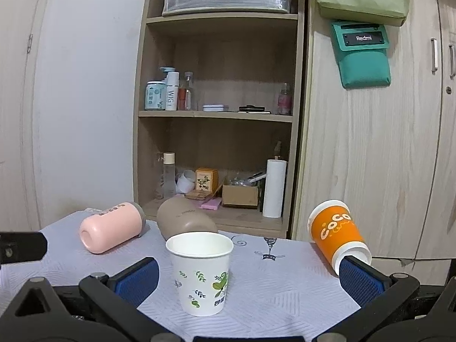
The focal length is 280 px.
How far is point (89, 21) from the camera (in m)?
1.02
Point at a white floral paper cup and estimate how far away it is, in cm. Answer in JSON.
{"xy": [204, 296], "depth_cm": 27.8}
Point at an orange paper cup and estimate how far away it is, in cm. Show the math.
Position in the image: (333, 231)
Opposite edges: (318, 247), (357, 228)
Apparent span = sqrt((357 - 318)^2 + (247 - 228)^2) = 43 px
True span: about 6.8 cm
Distance from the camera = focal length * true span / apparent span = 280 * 6.8 / 43 = 44.3 cm
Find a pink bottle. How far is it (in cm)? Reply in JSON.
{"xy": [105, 229], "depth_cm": 38.2}
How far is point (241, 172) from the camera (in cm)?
105.7
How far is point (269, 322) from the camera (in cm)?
28.9
